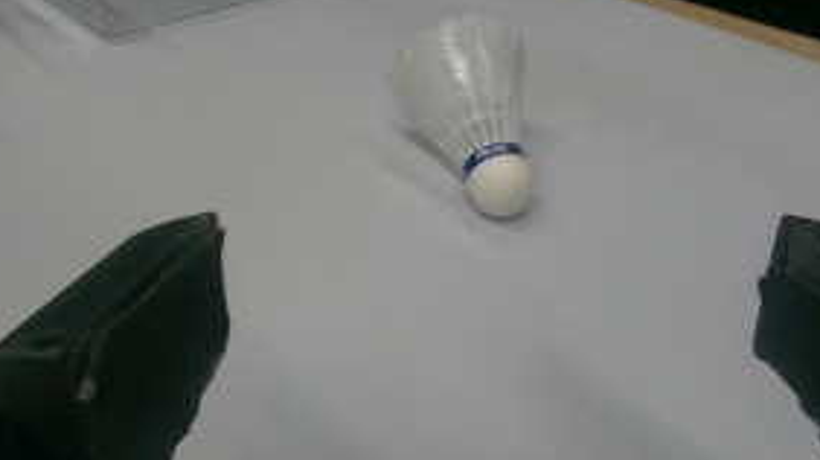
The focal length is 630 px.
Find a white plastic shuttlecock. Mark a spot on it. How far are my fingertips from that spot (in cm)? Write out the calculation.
Where the fingertips would meet: at (476, 248), depth ≈ 11.2 cm
White plastic shuttlecock: at (460, 68), depth ≈ 25.4 cm
Ahead = object depth - fingertip depth = 25.4 - 11.2 = 14.2 cm
Right of the fingertips ≈ 0.5 cm
Down from the fingertips ≈ -6.4 cm
Total distance = √(ahead² + right² + down²) = √(14.2² + 0.5² + (-6.4)²) = 15.6 cm
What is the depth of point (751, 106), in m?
0.33
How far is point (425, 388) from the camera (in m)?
0.18
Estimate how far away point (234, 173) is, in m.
0.27
